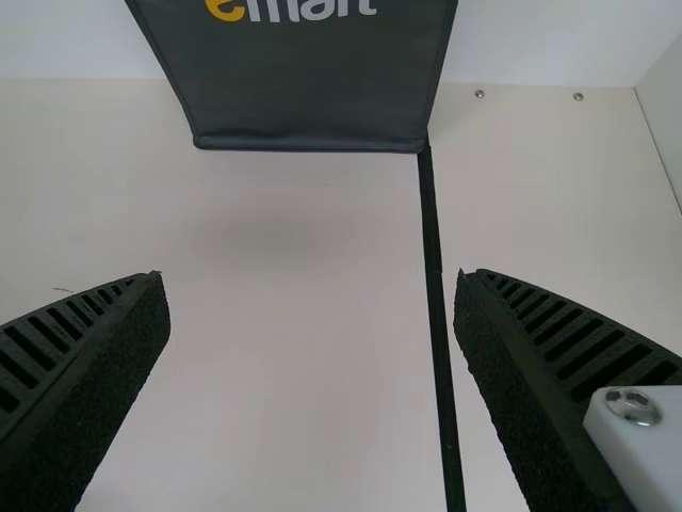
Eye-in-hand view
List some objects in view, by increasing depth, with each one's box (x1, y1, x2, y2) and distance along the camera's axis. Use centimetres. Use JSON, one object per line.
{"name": "black strap", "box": [418, 139, 466, 512], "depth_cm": 37.5}
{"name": "dark gray emart bag", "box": [127, 0, 457, 153], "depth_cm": 43.2}

